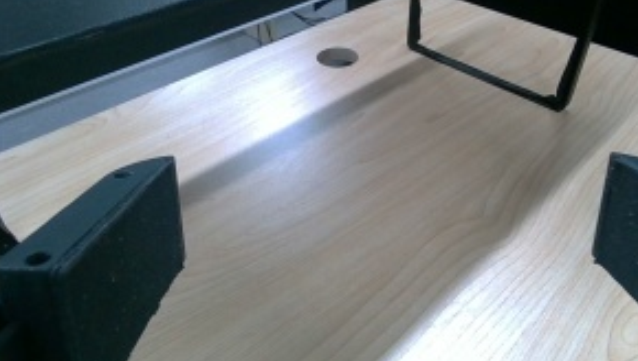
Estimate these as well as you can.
depth reading for point (168,174) ... 3.6 inches
point (423,263) vs point (126,333) closest ... point (126,333)
point (410,75) depth from viewpoint ... 27.0 inches
